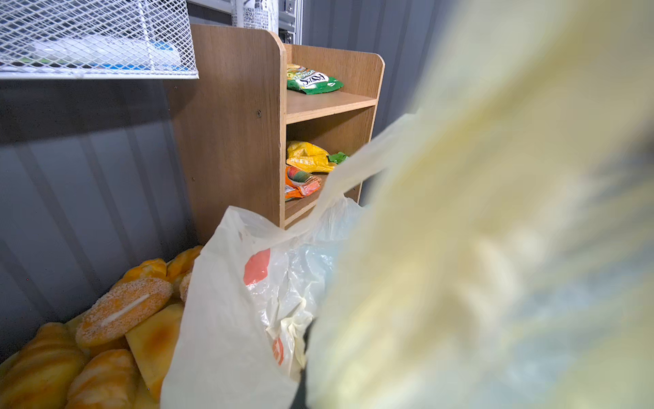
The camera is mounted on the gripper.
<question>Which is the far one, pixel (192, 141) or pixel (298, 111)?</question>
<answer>Pixel (192, 141).</answer>
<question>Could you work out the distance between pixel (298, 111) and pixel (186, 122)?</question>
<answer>Approximately 21.8 cm.</answer>
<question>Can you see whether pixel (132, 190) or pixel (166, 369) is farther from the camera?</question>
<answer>Pixel (132, 190).</answer>
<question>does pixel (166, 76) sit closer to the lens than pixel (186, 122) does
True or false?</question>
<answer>True.</answer>
